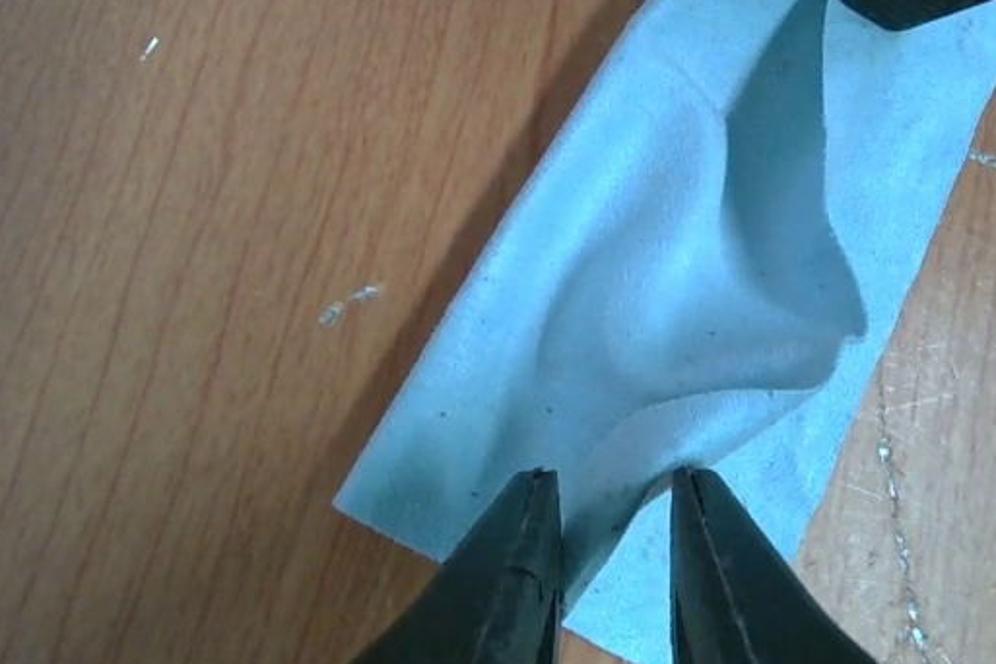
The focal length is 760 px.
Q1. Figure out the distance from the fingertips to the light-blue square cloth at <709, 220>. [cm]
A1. 5.1 centimetres

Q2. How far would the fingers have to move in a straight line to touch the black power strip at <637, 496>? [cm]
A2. No black power strip in this image

